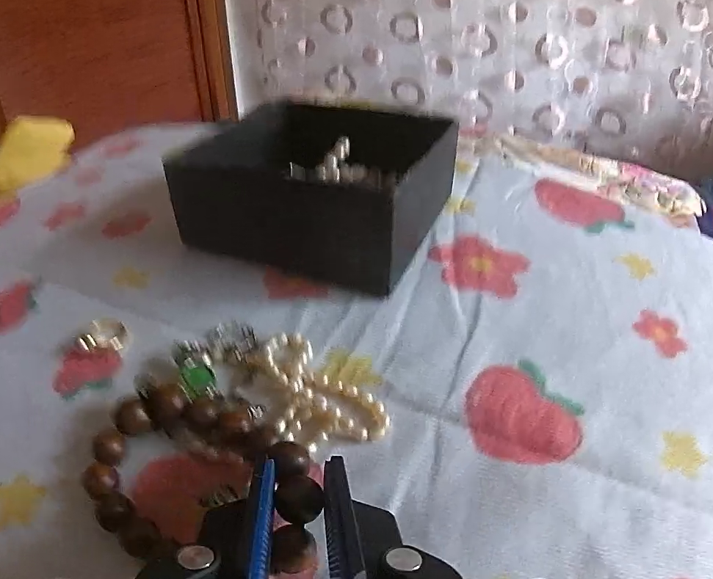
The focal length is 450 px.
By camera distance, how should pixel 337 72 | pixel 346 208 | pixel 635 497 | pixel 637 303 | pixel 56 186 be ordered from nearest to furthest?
pixel 635 497 < pixel 346 208 < pixel 637 303 < pixel 56 186 < pixel 337 72

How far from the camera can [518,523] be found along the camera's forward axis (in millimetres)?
125

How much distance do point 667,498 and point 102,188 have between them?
0.427m

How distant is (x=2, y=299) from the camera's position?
21.8 centimetres

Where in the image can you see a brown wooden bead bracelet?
(145, 421)

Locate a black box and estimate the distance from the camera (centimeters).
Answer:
(302,217), 20.3 centimeters

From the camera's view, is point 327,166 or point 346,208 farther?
point 327,166

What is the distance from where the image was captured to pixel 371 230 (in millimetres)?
192

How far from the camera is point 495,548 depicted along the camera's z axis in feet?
0.390

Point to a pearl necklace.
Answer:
(322, 398)

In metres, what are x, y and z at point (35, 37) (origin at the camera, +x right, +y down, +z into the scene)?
(-0.630, -0.568, 0.661)

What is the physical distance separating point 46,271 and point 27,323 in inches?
2.03

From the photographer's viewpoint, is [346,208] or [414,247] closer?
[346,208]

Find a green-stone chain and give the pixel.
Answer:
(195, 373)

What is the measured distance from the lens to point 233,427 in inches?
5.46

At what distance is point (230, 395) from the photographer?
0.164m

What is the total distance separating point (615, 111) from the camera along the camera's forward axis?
1.646 metres

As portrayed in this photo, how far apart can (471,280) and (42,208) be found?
34.4 centimetres

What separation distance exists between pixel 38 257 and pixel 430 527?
0.944 ft

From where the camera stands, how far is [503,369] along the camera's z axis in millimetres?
180

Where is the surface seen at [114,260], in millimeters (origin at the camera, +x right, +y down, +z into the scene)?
(-143, -22, 244)

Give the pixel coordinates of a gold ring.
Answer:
[103, 334]
